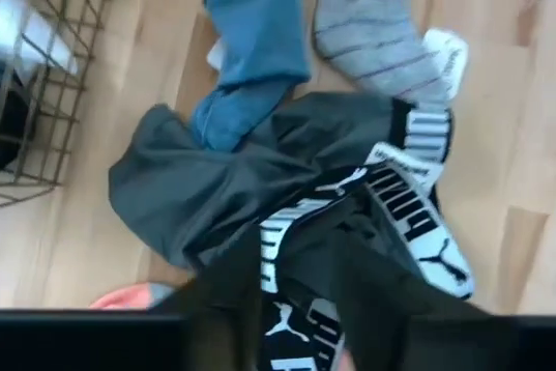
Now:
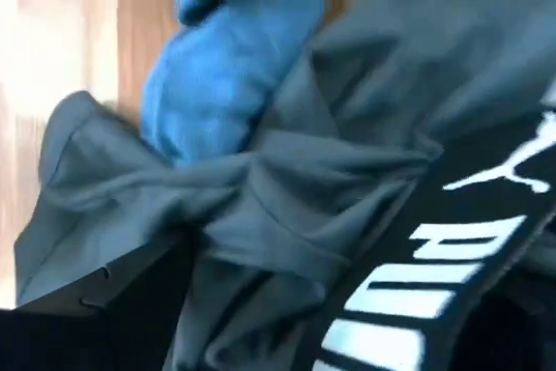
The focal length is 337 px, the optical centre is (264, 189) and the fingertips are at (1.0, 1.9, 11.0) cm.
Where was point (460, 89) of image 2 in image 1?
[332, 144]
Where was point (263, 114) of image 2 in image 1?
[247, 135]
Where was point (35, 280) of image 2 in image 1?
[118, 191]
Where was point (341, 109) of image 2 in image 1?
[281, 140]
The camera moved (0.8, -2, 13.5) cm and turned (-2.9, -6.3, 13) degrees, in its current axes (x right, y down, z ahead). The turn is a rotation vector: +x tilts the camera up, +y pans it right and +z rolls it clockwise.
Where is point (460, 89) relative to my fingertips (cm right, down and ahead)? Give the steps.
Same point in image 1: (332, 144)
Lens distortion: small
With the camera's turn undone = (332, 144) rotated by (2.9, 6.3, -13) degrees = (358, 106)
Disparity in x = 358 - 460 = -102 px
Pixels from centre = 358 - 264 = 94 px
Depth = (focal length * move right - pixels from centre * move ahead) / disparity = (337 * 0.8 - 94 * 13.5) / (-102) = (269.6 - 1269) / (-102) = -999.4 / (-102) = 9.8 cm
Right of the camera = (x - centre x) * depth / focal length = (460 - 264) * 9.8 / 337 = 5.7 cm
Down from the camera = (y - centre y) * depth / focal length = (89 - 189) * 9.8 / 337 = -2.9 cm
From the fingertips = (right, down, depth) - fingertips = (5.7, -2.9, 9.8) - (1.0, 1.9, 11.0) = (4.7, -4.8, -1.2) cm
Is that point where the fingertips would close? no
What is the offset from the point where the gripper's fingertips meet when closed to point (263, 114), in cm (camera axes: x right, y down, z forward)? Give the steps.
Same point in image 1: (247, 135)
Lens distortion: small
With the camera's turn undone = (247, 135) rotated by (2.9, 6.3, -13) degrees = (270, 119)
Disparity in x = 270 - 263 = 7 px, too small to triangulate
Depth by eye: about 10.5 cm
Right of the camera = (x - centre x) * depth / focal length = (263 - 264) * 10.5 / 337 = 0.0 cm
Down from the camera = (y - centre y) * depth / focal length = (114 - 189) * 10.5 / 337 = -2.3 cm
From the fingertips = (right, down, depth) - fingertips = (0.0, -2.3, 10.5) - (1.0, 1.9, 11.0) = (-1.0, -4.2, -0.5) cm
Is that point where the fingertips would close? no
